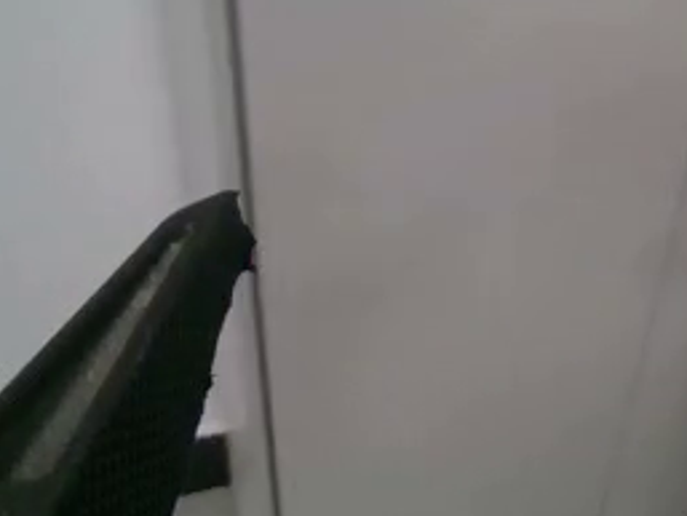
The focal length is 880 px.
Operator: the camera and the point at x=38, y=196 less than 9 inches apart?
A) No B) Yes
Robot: A
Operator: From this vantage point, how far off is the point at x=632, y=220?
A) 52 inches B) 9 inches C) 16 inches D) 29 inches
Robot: C
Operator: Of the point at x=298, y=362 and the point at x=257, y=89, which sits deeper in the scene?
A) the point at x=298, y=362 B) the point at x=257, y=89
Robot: A
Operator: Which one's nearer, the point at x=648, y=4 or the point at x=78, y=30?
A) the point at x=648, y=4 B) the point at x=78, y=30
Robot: A
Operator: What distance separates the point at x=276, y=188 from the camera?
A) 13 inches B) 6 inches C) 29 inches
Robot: A
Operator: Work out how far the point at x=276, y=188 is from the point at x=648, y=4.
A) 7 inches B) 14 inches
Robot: A
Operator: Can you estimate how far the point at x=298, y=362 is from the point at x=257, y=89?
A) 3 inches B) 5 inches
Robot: B
